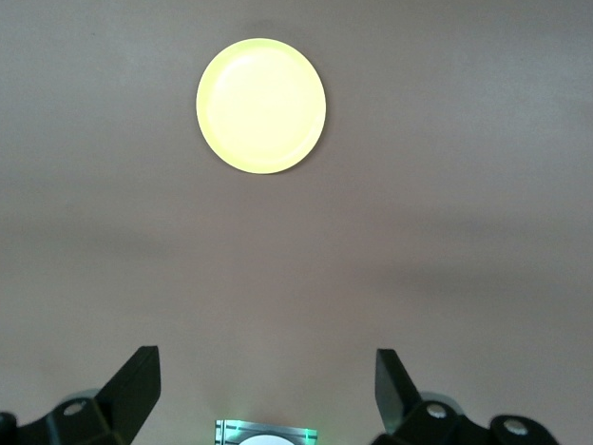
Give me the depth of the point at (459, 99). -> The estimated depth of the point at (459, 99) from the camera is 52.6 cm.
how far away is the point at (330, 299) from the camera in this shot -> In this image, the depth of the point at (330, 299) is roughly 61.7 cm.
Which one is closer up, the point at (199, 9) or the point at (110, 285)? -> Of the point at (199, 9) and the point at (110, 285), nearest the camera position is the point at (199, 9).
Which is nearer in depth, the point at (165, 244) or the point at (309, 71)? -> From the camera's viewpoint, the closer of the point at (165, 244) and the point at (309, 71) is the point at (309, 71).
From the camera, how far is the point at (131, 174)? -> The depth at the point at (131, 174) is 57.7 cm.
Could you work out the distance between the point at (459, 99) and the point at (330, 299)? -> The point at (459, 99) and the point at (330, 299) are 36.5 cm apart.
